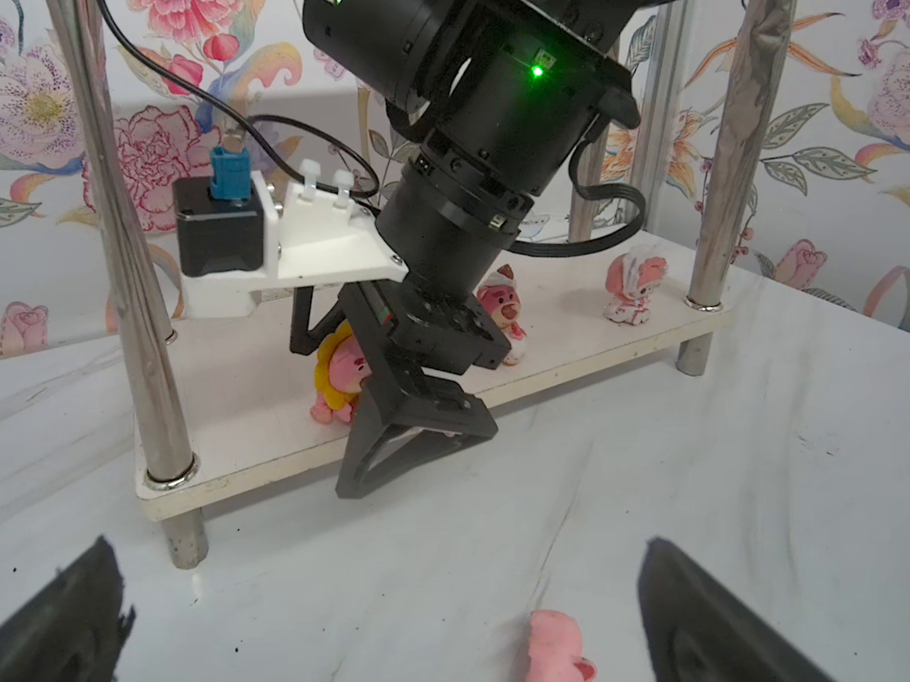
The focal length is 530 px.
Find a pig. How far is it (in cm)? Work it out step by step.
Location: (559, 676)
Edges: (530, 664), (594, 669)
Size in pixels = √((594 − 530)² + (669 − 664)²) = 64 px
True size ≈ 3.0 cm
Distance from the camera = focal length × true size ÷ size in pixels = 530 × 3.0 ÷ 64 = 24.8 cm
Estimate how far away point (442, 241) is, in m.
0.228
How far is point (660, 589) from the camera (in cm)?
8.8
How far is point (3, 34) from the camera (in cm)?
50.6
